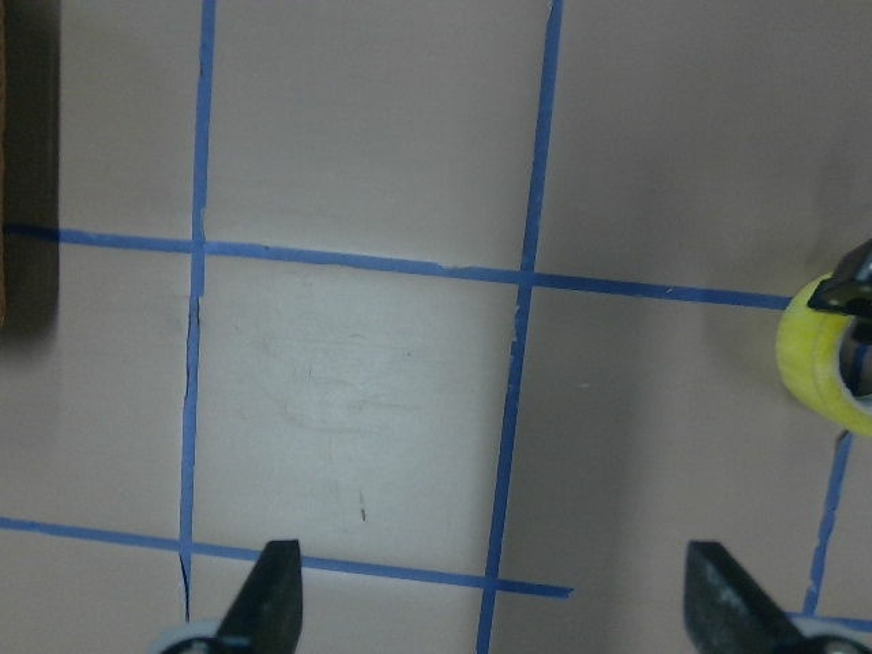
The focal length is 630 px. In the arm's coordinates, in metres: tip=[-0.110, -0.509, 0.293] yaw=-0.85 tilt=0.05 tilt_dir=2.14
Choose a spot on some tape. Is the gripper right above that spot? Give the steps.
Tape: pixel (812, 334)
Spot straight below the gripper: (479, 363)
Offset right in the image ≈ 0.213 m
Offset up in the image ≈ 0.024 m
Image right, in the arm's axes = (cos(yaw), sin(yaw)) = (cos(-0.85), sin(-0.85)) = (0.660, -0.751)
Image up, in the arm's axes = (-sin(yaw), cos(yaw)) = (0.751, 0.660)
Move = offset right × image right + offset up × image up = 0.213 × (0.660, -0.751) + 0.024 × (0.751, 0.660) = (0.159, -0.144) m
Goal = tip + move = (-0.110, -0.509) + (0.159, -0.144) = (0.049, -0.653) m
Distance to move = √(0.159² + (-0.144)²) = 0.215 m
Lined up (within 0.02 m)? 0.215 ≥ 0.02, so no
